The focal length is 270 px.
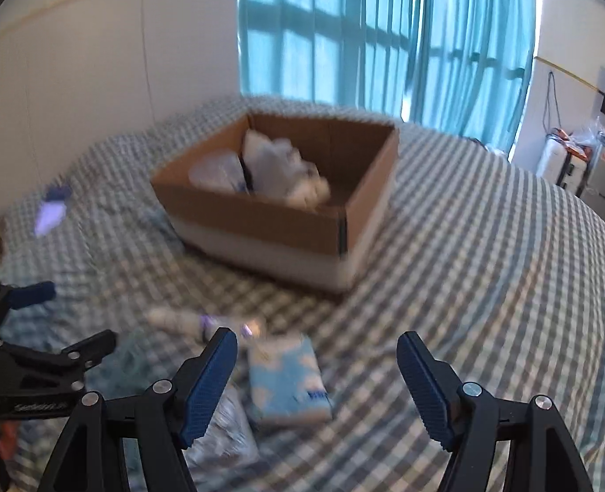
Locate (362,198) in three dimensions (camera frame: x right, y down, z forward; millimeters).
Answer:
(44, -35, 198)

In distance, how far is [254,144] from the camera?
0.345 meters

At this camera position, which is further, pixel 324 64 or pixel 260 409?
pixel 324 64

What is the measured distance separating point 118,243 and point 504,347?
1.490 feet

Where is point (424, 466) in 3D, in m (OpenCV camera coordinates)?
(0.076, 0.139, 0.117)

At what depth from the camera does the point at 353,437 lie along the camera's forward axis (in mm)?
151

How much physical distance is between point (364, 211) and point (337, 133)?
0.158 m

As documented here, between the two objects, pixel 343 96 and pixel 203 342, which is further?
pixel 343 96

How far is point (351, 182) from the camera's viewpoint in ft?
1.174

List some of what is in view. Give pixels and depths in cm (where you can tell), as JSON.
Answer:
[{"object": "purple band", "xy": [203, 321]}, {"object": "bed", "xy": [494, 296], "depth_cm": 21.7}, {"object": "clear plastic packet", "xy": [225, 424]}, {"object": "cardboard box", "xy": [252, 217], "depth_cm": 20.8}, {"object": "light blue tissue pack", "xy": [289, 380], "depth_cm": 17.3}]

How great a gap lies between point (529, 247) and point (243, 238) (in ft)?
1.074

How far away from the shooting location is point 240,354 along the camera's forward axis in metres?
0.212

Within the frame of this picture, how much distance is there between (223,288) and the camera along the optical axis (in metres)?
0.268

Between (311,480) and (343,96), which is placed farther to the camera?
(343,96)

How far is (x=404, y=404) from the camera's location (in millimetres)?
163

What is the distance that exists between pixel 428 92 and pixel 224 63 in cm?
173.6

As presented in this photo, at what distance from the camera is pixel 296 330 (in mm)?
232

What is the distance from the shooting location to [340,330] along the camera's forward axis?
0.744 ft
